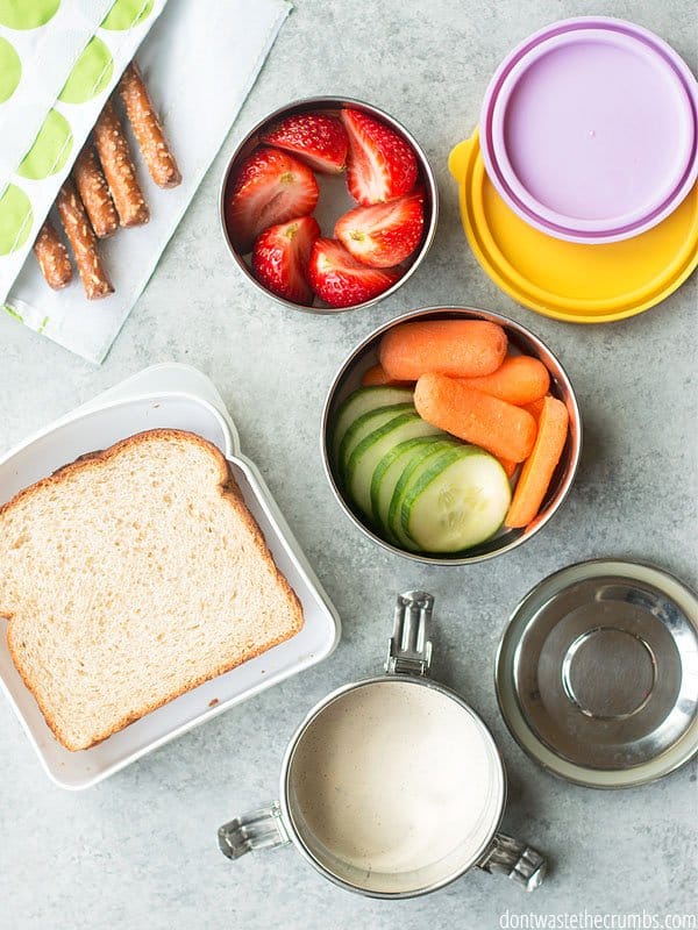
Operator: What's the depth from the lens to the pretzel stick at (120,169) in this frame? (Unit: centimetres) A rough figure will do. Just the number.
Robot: 58
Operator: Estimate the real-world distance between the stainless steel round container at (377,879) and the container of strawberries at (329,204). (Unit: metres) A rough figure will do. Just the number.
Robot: 0.29
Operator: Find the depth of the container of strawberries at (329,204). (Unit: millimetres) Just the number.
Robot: 587
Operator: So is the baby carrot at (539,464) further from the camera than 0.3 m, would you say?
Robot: Yes
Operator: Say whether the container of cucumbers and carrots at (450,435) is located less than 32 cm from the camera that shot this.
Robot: No
